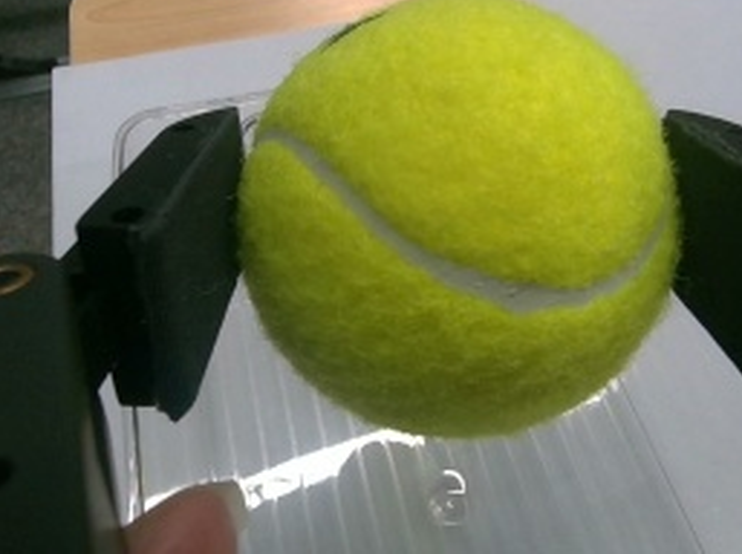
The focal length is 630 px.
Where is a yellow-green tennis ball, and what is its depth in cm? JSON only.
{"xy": [457, 212], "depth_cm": 8.1}
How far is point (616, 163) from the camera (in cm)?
8.7
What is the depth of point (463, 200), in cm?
8.1
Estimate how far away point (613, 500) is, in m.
0.213
